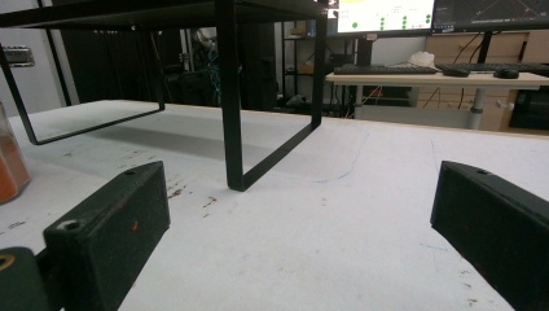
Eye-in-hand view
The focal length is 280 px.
Q: Please report the distance between the lens and pixel (89, 297). Roughly is fine. Reply in plain English.
A: 44 millimeters, roughly.
Q: Please report the distance between the lens and pixel (96, 51). Roughly is fine. Reply in plain English.
A: It's about 1634 millimeters away.
Q: What distance separates pixel (323, 244) from pixel (96, 51)? Roughly is fine. Reply in plain English.
A: Estimated: 1931 millimeters.
Q: Find the distance between pixel (413, 290) and the camera. Roughly is fine. Reply in plain English.
A: Depth: 134 millimeters.
Q: Quick one: pixel (161, 101) or pixel (531, 49), which is farther out from the camera? Reply in plain English.
A: That would be pixel (531, 49).
Q: Along the viewing direction, how far away is pixel (323, 244)? Roughly is fine. Reply in plain English.
A: 167 millimeters from the camera.
Q: Tell me how far into the scene pixel (74, 175) sits, measured from the camera. Roughly is fine. Reply in plain English.
A: That's 265 millimeters.
